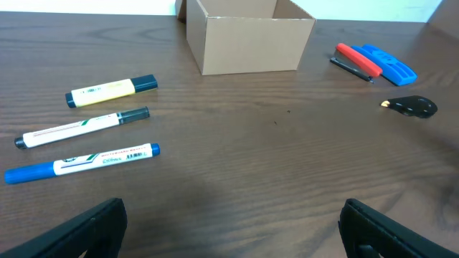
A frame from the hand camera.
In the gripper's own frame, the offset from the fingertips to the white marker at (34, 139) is 0.21m left, 0.05m down and 0.14m forward.
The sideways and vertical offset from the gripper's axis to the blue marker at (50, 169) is 0.17m left and 0.06m down.
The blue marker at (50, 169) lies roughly 0.22m from the fingertips.
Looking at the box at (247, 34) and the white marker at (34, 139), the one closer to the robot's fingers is the white marker.
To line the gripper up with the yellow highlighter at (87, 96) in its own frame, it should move 0.19m left and 0.02m down.
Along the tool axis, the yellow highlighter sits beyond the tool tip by 0.22m.
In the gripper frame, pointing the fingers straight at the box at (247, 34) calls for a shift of 0.03m right and 0.05m up.
